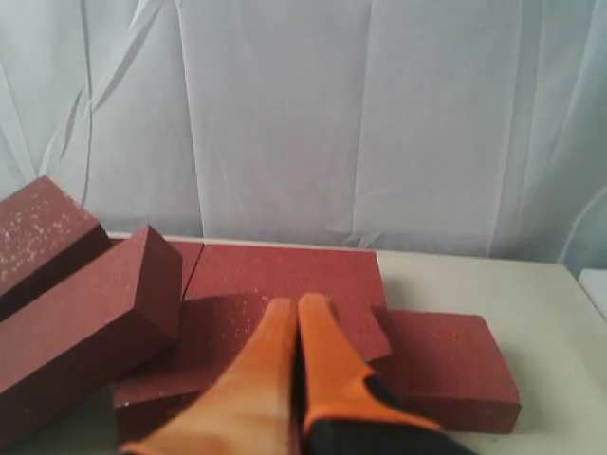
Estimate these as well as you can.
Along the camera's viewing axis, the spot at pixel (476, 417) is 45.2 cm out.
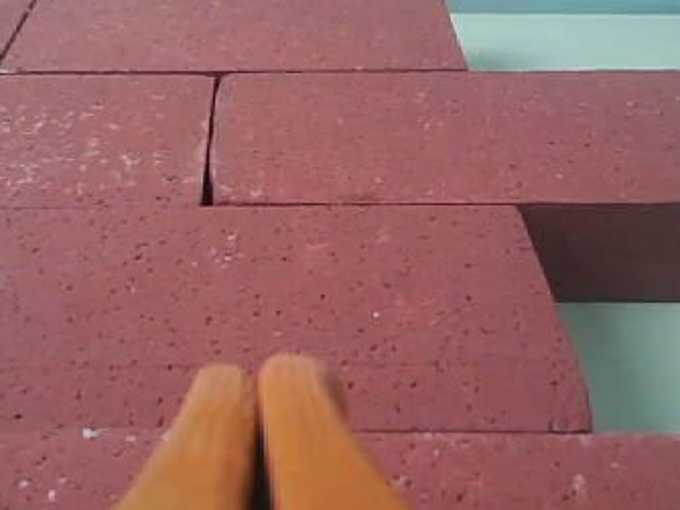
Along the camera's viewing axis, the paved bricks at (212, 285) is 35.3 cm out.
